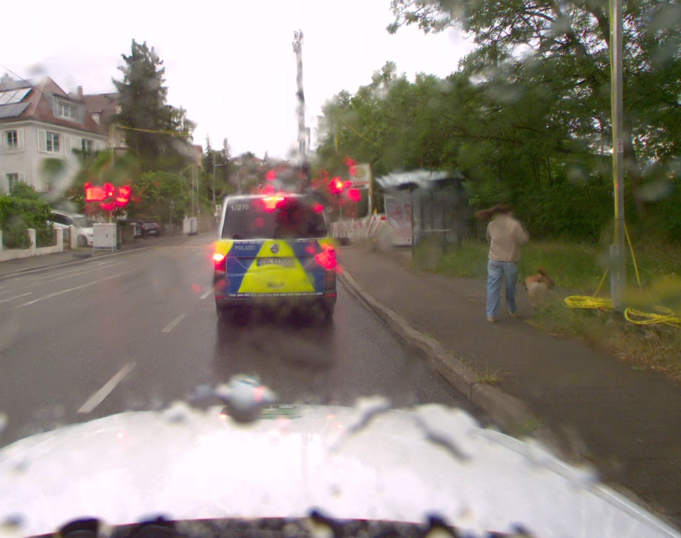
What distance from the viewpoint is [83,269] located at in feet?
47.4

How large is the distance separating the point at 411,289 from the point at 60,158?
109 ft

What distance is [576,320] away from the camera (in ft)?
19.2

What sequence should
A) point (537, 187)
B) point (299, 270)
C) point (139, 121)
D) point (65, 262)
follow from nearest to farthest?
point (299, 270) < point (65, 262) < point (537, 187) < point (139, 121)

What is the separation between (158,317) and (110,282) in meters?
4.78

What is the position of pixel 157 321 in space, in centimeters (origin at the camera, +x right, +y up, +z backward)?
(-285, -81, -734)

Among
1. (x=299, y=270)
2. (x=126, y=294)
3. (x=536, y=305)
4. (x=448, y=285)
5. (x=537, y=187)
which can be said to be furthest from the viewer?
(x=537, y=187)

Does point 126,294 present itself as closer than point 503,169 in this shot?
Yes

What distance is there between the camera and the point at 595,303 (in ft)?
19.9

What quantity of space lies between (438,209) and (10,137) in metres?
34.1

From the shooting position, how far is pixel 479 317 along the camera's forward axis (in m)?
7.12

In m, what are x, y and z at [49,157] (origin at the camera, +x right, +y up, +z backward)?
(-21.17, 7.88, -32.13)

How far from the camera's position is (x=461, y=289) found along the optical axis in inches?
404

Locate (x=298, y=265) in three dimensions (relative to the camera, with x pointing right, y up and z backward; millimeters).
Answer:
(-653, 53, -7146)

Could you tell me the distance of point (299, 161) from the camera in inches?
2246

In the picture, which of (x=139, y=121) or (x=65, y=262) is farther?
(x=139, y=121)

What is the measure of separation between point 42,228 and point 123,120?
24447 mm

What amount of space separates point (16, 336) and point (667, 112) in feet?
53.4

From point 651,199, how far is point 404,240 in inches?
298

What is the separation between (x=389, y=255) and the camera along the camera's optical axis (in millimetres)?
17735

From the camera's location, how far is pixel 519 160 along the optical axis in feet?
64.8

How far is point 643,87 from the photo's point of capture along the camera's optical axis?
437 inches

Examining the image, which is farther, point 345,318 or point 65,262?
point 65,262
